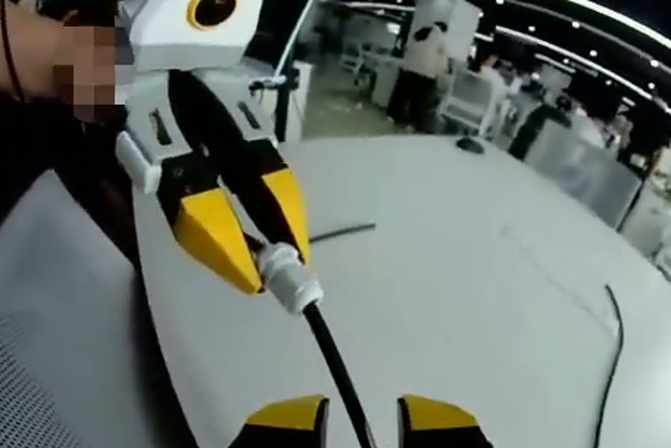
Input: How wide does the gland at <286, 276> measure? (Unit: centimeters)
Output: 1.8 centimeters, roughly.
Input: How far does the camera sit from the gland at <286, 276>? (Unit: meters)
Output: It's roughly 0.125 meters from the lens.
